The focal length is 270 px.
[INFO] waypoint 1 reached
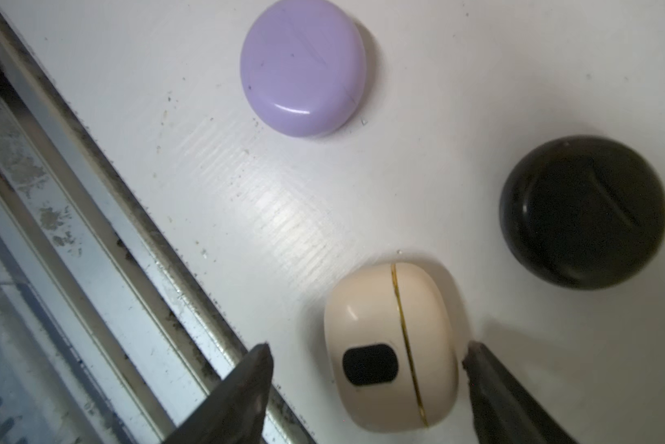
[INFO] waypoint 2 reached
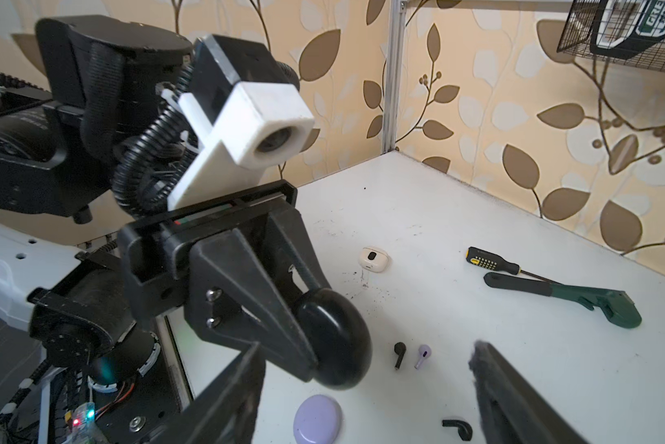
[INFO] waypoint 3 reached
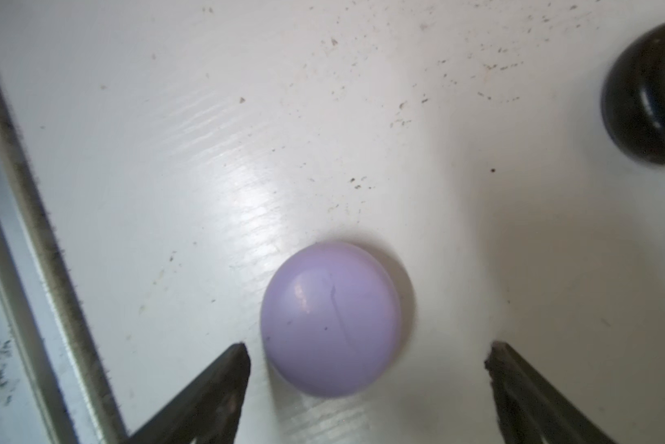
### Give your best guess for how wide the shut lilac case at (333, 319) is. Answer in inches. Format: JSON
{"estimate_in": 1.9}

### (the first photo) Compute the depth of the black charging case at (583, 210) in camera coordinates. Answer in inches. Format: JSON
{"estimate_in": 3.5}

